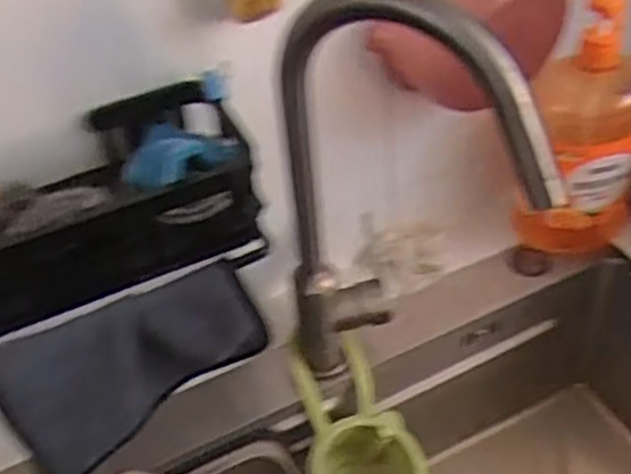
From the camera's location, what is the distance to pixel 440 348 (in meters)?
0.75

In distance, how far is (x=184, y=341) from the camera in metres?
0.51

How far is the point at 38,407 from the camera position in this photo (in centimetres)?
47.7

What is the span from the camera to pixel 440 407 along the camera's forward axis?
0.81 meters

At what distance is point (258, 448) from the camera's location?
67.1 centimetres

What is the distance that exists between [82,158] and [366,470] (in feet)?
1.35

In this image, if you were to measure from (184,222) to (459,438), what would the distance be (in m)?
0.48

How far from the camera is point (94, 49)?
0.57m

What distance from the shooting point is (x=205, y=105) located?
572 mm

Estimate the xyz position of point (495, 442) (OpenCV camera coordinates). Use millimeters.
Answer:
(206, 236, 872)

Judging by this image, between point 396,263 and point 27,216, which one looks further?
point 396,263

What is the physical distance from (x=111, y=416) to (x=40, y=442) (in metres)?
0.05

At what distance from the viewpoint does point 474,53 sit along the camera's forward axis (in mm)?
417

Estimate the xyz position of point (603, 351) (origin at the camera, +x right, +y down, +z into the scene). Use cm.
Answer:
(32.6, 13.0, 86.4)

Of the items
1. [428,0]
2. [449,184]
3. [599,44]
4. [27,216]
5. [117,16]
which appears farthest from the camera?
[449,184]

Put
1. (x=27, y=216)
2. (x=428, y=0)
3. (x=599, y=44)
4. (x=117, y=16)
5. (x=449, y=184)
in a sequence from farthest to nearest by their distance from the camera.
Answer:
(x=449, y=184)
(x=599, y=44)
(x=117, y=16)
(x=27, y=216)
(x=428, y=0)

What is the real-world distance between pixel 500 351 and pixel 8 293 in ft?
1.67

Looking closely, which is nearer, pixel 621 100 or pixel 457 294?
pixel 621 100

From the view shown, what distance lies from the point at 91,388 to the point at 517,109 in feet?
1.04

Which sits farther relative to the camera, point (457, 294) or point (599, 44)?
point (457, 294)

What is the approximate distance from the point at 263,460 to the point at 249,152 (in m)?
0.29

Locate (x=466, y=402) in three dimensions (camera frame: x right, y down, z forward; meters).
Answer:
(0.166, 0.182, 0.833)

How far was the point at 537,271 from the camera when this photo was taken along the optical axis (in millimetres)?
792
